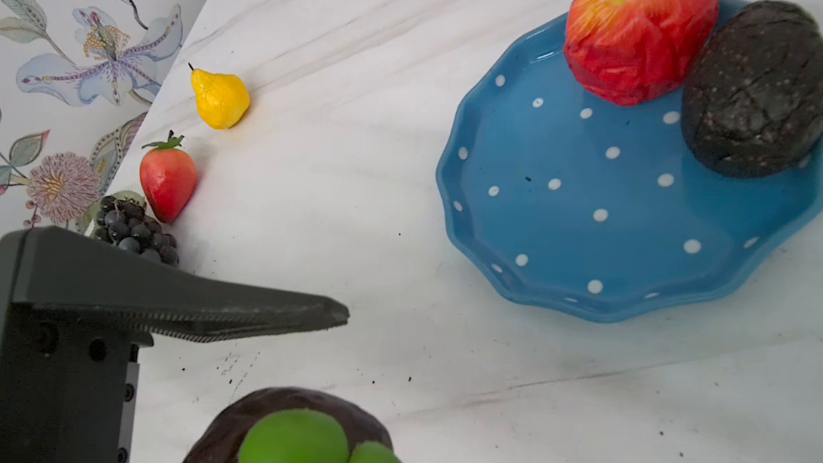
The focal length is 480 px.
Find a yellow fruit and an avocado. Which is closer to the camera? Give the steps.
Yellow fruit: pixel (219, 99), depth ~ 47.8 cm
Avocado: pixel (760, 91), depth ~ 20.1 cm
Comparison: 20.1 < 47.8
Closer: avocado
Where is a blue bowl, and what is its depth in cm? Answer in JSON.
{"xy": [582, 195], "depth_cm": 28.0}
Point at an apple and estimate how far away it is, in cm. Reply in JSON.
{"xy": [642, 16], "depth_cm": 23.0}
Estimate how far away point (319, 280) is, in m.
0.38
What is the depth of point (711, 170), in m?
0.23
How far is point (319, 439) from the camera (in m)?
0.10
